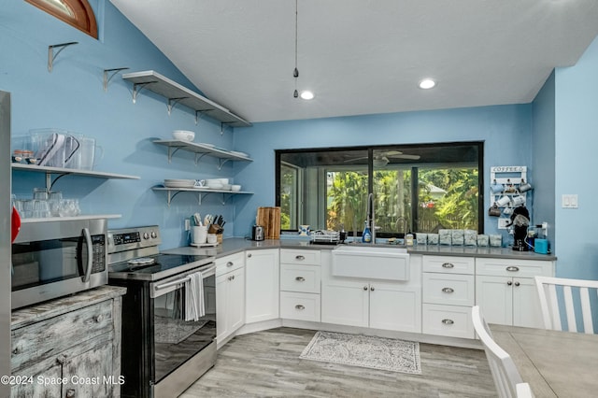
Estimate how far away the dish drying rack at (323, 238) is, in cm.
386.7
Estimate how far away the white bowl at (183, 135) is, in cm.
301.0
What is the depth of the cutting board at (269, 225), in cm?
422.3
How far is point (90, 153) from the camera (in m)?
2.180
